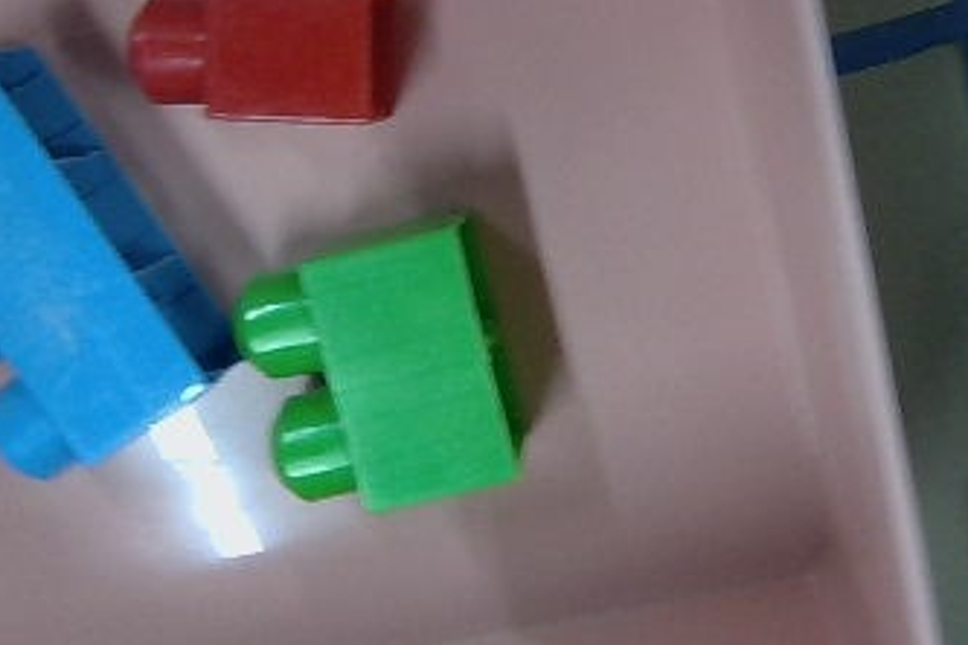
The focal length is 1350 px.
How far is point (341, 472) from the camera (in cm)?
32.4
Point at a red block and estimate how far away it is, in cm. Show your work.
Location: (248, 50)
Opposite edges: (129, 52), (393, 52)
Span in the image = 393 - 129 = 264 px
True span ≈ 6.1 cm
Depth = focal length · true span / span in the image = 1350 · 6.1 / 264 = 31.2 cm
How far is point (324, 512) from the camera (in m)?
0.355
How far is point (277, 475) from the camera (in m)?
0.328
